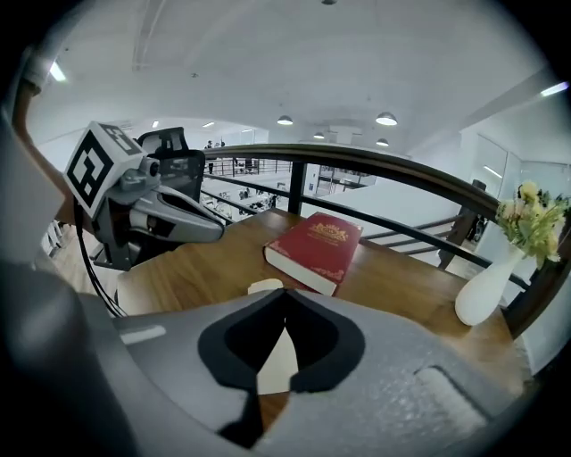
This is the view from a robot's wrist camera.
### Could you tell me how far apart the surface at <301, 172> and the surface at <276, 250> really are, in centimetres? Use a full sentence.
As the crow flies, the surface at <301, 172> to the surface at <276, 250> is 41.9 centimetres.

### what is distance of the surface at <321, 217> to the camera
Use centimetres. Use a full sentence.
In camera coordinates, the surface at <321, 217> has a depth of 43.7 centimetres.

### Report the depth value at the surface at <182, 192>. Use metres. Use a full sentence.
The surface at <182, 192> lies at roughly 0.667 metres from the camera.

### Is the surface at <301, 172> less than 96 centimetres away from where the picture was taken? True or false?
true

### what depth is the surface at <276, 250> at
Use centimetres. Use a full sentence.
From the lens, the surface at <276, 250> is about 27.5 centimetres away.

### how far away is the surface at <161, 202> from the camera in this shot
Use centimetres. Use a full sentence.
The distance from the camera to the surface at <161, 202> is 11.7 centimetres.

